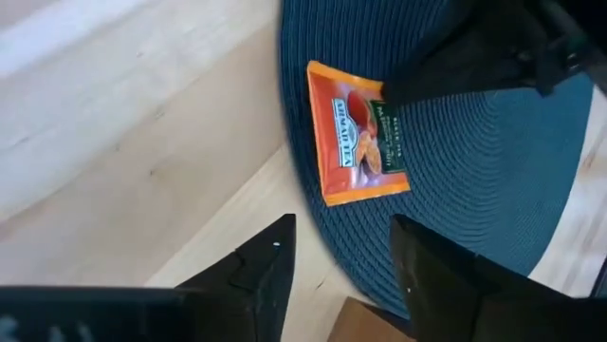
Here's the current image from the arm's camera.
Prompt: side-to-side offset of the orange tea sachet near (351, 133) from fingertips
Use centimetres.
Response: Right by 1.5 centimetres.

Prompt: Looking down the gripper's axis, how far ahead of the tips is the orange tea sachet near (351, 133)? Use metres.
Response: ~0.074 metres.

